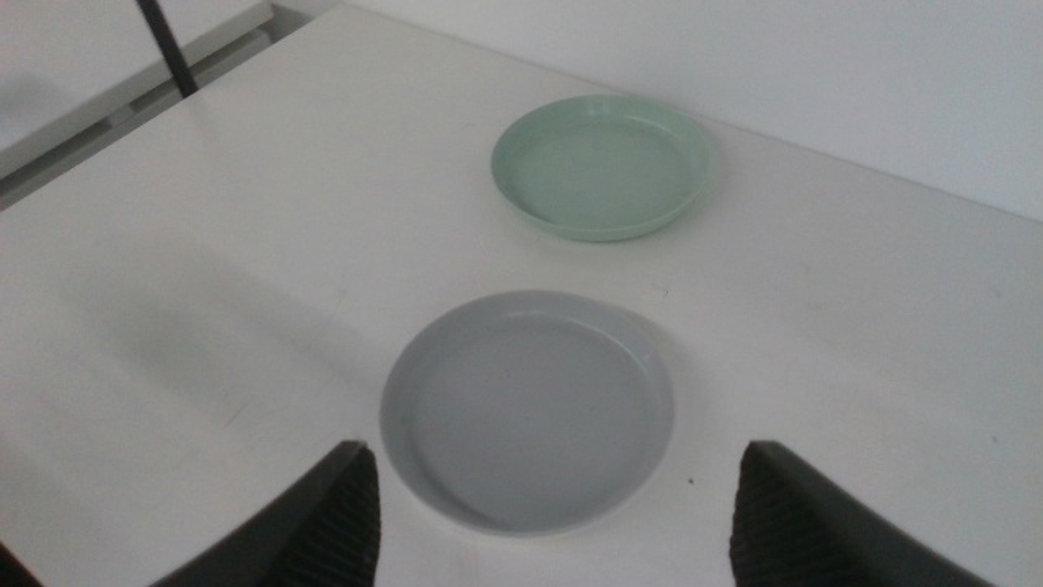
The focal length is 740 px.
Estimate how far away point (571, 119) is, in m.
0.666
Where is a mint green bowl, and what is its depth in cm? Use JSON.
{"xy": [603, 155], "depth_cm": 63.2}
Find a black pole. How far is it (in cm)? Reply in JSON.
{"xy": [165, 35], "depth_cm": 71.8}
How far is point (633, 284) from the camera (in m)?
0.547
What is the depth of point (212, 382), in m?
0.520
